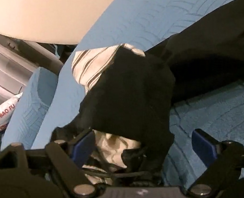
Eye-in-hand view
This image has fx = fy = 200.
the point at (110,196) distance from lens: 57 mm
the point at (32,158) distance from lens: 88 mm
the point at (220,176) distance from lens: 63 mm
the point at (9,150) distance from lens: 81 mm
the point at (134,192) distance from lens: 61 mm
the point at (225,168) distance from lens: 67 mm
